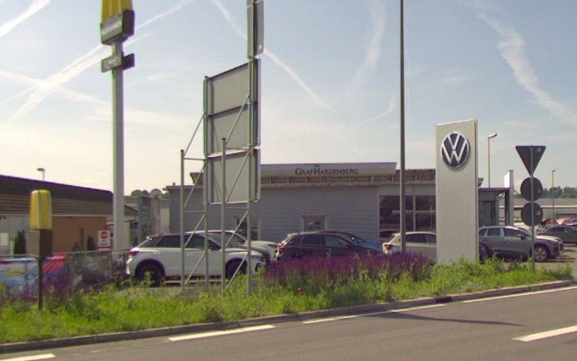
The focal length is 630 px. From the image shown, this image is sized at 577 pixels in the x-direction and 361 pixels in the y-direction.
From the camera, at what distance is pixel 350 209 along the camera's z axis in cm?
2938

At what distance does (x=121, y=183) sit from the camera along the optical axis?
3311cm

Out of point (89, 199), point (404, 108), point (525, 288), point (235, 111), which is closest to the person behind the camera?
point (235, 111)

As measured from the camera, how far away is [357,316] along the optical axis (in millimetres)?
9914

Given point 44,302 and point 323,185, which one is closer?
point 44,302

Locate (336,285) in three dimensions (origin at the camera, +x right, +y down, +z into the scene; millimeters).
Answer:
(931, 1895, 11781)

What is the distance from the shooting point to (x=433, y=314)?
9.83 metres

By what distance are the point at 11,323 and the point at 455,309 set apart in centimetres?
669

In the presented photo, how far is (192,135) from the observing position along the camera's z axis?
498 inches

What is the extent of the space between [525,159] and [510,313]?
673cm

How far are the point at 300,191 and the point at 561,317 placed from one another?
20653 millimetres

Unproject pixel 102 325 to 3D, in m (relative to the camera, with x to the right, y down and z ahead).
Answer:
(-2.47, 1.88, 8.83)

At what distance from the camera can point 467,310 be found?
1030 centimetres

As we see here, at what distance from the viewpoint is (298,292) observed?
37.0ft

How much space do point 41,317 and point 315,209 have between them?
20864 millimetres

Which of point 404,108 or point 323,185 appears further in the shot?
point 323,185

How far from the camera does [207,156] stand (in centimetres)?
1292

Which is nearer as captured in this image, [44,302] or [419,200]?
[44,302]

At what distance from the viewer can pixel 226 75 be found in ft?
41.0

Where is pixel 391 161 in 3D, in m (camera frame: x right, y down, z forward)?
(4.98, -0.89, 29.92)

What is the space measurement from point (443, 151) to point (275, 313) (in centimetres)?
833

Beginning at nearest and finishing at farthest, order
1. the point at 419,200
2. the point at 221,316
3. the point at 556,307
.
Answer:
1. the point at 221,316
2. the point at 556,307
3. the point at 419,200

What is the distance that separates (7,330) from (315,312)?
169 inches
